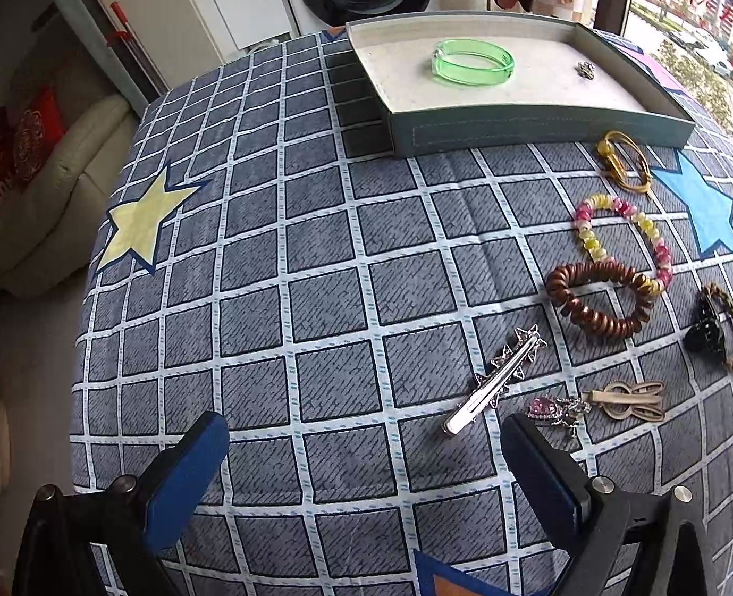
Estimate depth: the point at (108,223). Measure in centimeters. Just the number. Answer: 23.2
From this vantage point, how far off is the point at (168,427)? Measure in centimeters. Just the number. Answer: 14.9
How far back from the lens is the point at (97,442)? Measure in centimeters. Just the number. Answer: 15.1
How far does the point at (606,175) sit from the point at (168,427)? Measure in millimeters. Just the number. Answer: 319
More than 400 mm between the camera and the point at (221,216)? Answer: nope
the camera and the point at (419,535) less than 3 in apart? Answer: nope
